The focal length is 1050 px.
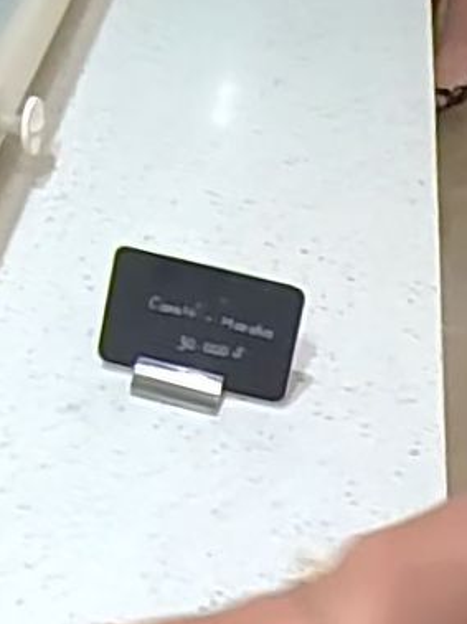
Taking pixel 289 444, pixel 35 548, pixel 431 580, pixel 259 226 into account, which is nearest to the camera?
pixel 431 580

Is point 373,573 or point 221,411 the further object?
point 221,411

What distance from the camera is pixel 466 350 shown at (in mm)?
1480

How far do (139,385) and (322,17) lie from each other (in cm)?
34.5

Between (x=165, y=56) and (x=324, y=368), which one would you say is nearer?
(x=324, y=368)

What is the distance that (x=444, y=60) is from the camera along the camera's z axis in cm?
181.5

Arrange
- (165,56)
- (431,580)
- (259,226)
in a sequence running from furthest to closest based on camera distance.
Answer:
(165,56)
(259,226)
(431,580)

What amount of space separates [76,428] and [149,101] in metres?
0.254

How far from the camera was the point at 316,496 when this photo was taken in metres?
0.435

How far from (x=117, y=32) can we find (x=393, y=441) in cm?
36.3

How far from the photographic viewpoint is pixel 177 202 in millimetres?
572

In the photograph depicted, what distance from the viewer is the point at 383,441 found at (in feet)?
1.502

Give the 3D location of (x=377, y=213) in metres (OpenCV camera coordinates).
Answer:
(0.077, -0.053, 0.571)

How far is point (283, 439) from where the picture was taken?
45.7 cm

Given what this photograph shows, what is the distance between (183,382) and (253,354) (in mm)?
34

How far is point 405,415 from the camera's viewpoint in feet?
1.538

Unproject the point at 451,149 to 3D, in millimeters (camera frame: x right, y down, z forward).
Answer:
(359, -268, 1759)

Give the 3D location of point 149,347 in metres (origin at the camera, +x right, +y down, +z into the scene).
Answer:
(-0.038, 0.016, 0.472)

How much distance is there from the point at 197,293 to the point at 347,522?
0.118 meters

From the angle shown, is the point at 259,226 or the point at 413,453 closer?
the point at 413,453

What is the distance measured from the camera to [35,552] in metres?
0.409

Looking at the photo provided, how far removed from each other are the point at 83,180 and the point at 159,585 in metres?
0.256

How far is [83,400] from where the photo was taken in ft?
1.529
